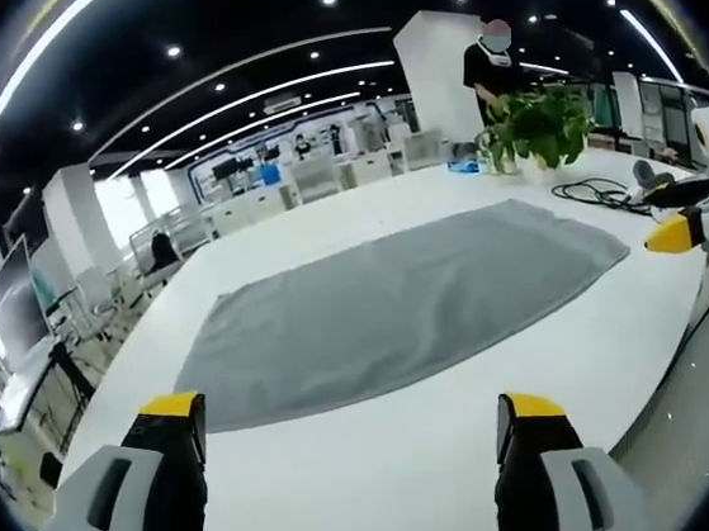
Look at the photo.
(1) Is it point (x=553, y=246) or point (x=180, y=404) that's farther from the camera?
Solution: Farther: point (x=553, y=246)
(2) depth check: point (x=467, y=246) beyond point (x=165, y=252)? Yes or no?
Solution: no
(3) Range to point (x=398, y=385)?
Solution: Somewhere near 8.9 in.
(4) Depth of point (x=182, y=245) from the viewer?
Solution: Roughly 99.0 in from the viewpoint.
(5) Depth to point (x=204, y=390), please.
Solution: It's roughly 11.0 in from the lens.
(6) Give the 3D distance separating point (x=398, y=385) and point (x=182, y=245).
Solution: I'd say 118.8 in.
